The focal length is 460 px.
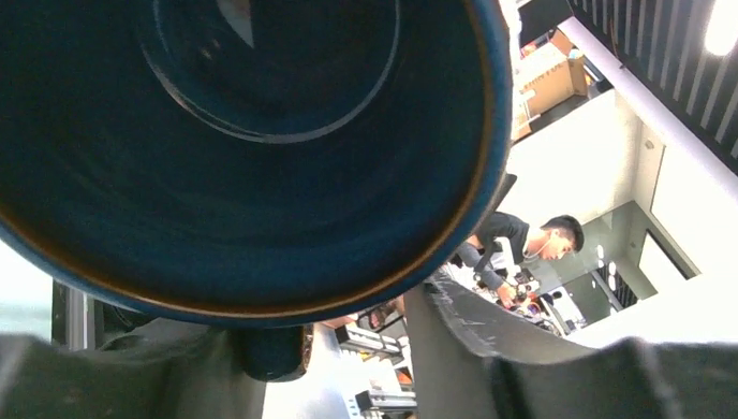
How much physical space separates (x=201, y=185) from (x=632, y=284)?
195.38 inches

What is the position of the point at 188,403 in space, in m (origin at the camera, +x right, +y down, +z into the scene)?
(-0.026, 0.028, 0.065)

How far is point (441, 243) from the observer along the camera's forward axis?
73 millimetres

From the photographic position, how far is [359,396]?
31.60 inches

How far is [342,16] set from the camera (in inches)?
3.79

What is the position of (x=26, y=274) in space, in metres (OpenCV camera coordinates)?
(-0.294, 0.056, 0.381)

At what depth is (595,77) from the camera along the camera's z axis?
414.9 cm

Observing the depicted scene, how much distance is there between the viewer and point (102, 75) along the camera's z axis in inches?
3.30

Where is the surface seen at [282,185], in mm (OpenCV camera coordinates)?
(-19, -5, 100)

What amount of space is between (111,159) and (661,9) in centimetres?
402.5

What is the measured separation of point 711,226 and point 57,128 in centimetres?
465.1

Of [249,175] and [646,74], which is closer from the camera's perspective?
[249,175]

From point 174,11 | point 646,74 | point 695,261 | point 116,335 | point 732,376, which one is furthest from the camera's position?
point 695,261

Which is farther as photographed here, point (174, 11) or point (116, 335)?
point (116, 335)

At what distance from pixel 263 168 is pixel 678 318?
2320 mm

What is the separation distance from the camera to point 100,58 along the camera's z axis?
0.08m

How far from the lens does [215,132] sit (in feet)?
0.33

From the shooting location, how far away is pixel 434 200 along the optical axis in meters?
0.08

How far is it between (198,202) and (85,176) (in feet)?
0.07

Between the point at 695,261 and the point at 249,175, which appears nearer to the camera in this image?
the point at 249,175

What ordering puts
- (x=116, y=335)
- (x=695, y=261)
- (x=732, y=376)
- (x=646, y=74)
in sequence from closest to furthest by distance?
(x=732, y=376) → (x=116, y=335) → (x=646, y=74) → (x=695, y=261)

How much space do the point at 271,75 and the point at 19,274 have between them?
0.40 meters

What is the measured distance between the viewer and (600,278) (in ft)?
14.12
